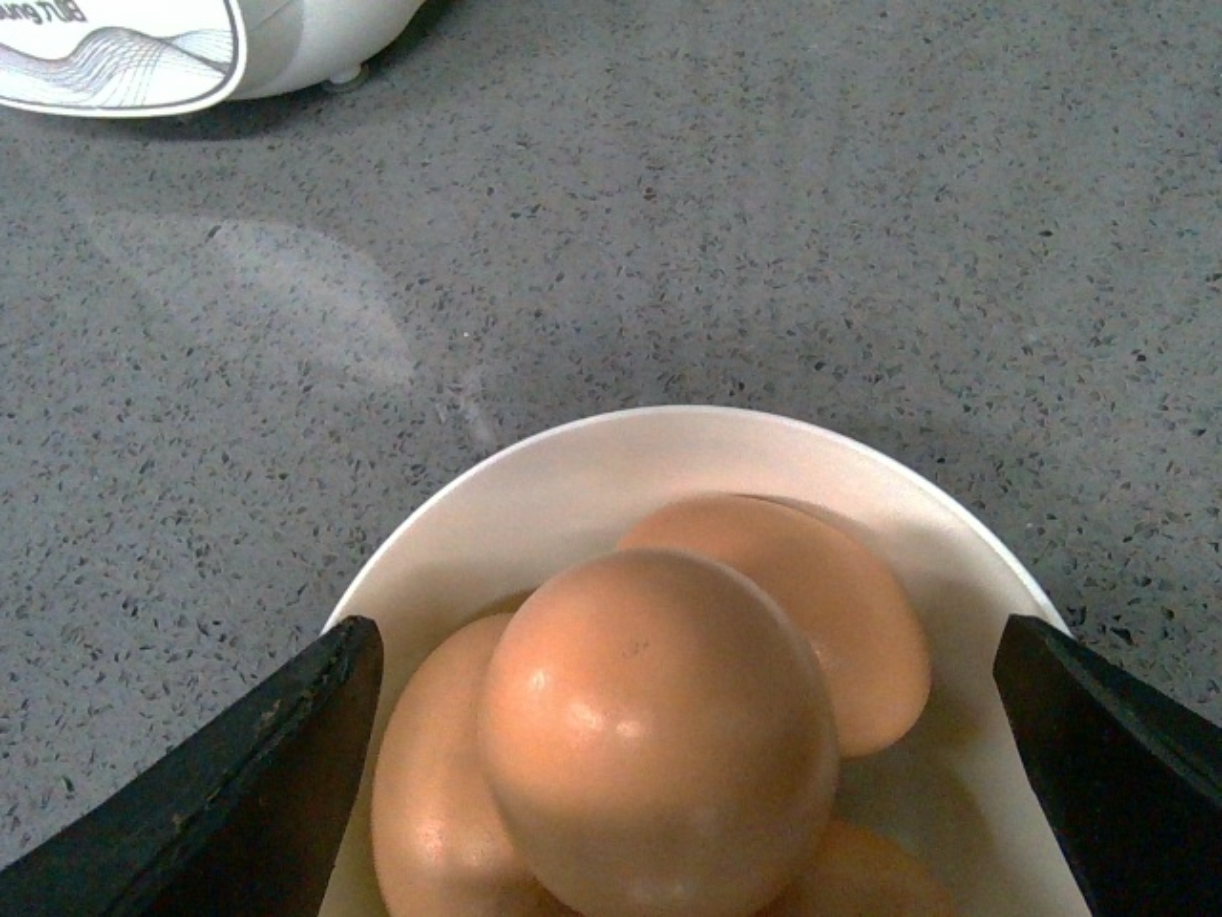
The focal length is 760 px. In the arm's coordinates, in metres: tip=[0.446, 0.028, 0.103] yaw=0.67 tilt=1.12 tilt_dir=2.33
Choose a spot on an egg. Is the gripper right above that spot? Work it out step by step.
Egg: at (659, 734)
Where the gripper would land: (672, 638)
Offset right in the image ≈ 0.001 m
Offset up in the image ≈ -0.018 m
Image right, in the arm's axes = (cos(yaw), sin(yaw)) = (cos(0.67), sin(0.67)) = (0.784, 0.621)
Image up, in the arm's axes = (-sin(yaw), cos(yaw)) = (-0.621, 0.784)
Move = offset right · image right + offset up · image up = 0.001 · (0.784, 0.621) + (-0.018) · (-0.621, 0.784) = (0.012, -0.013) m
Goal = tip + move = (0.446, 0.028) + (0.012, -0.013) = (0.458, 0.015) m
Length of the move = √(0.012² + (-0.013)²) = 0.018 m
Lined up (within 0.02 m)? 0.018 < 0.02, so yes
